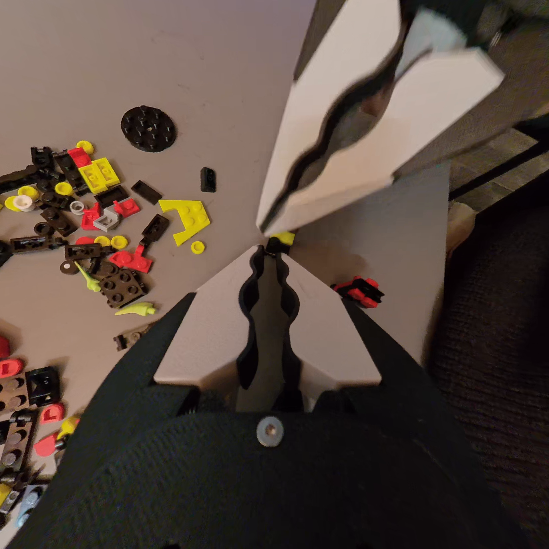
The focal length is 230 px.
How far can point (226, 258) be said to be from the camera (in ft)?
0.496

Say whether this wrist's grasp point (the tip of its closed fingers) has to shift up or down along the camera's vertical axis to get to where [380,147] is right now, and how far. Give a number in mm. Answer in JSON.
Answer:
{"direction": "up", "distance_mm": 36}

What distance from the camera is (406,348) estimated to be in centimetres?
17.3

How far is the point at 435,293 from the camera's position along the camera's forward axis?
0.191m

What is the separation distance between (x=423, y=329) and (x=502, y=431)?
6.9 centimetres

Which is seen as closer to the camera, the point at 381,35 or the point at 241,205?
the point at 381,35

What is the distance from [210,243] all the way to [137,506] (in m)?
0.127

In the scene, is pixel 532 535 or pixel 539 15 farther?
pixel 532 535

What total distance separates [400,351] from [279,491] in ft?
0.170

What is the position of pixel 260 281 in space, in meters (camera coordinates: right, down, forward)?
(-0.009, 0.005, 0.155)

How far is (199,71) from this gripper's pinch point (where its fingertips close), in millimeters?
151

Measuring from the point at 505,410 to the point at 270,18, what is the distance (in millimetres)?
343

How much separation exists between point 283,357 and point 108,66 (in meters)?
0.218

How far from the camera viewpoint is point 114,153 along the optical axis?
5.73 inches

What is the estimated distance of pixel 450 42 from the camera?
90mm

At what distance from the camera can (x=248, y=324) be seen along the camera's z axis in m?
0.082

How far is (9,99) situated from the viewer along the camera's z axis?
136mm

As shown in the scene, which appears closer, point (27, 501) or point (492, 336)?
point (27, 501)

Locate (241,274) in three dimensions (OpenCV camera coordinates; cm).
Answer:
(-1.6, 0.0, 10.9)

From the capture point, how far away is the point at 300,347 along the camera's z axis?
74mm

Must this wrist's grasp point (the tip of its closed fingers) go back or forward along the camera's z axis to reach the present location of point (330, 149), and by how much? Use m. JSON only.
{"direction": "forward", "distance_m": 0.031}

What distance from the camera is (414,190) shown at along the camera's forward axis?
20.8cm

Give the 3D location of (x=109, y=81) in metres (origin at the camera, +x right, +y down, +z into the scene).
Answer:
(-0.110, -0.129, 0.154)

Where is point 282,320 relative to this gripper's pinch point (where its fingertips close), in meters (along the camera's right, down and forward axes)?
(0.005, 0.045, 0.000)

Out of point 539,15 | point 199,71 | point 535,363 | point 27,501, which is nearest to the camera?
point 539,15

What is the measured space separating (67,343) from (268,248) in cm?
12.3

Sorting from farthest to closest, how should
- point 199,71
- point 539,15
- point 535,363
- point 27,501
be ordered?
point 199,71 > point 535,363 > point 27,501 > point 539,15
